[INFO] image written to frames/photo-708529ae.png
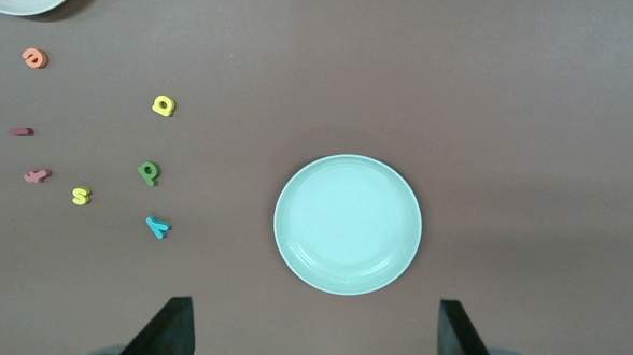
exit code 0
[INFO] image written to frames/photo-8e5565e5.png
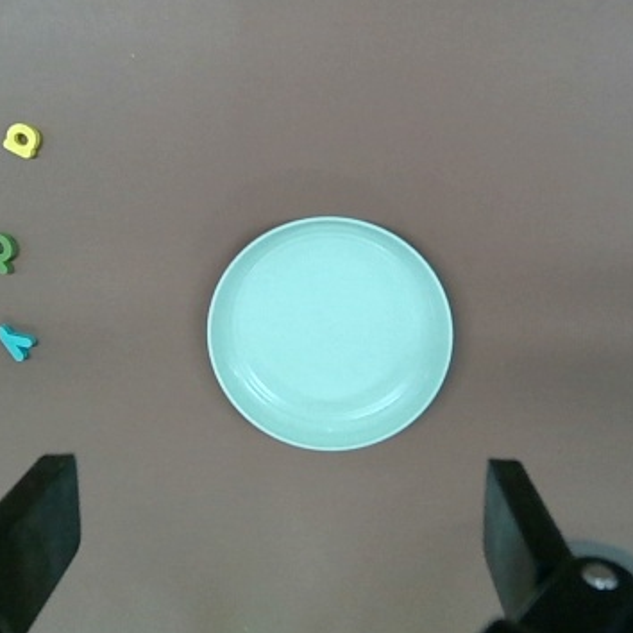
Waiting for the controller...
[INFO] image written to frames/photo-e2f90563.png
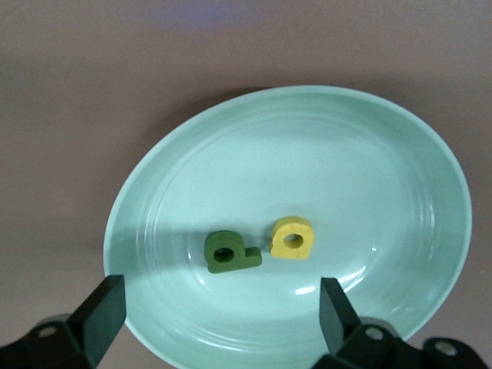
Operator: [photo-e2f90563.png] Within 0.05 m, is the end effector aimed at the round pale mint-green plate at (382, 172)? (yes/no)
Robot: no
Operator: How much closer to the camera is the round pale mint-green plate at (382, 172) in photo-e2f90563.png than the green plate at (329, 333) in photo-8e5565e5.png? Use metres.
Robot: 0.398 m
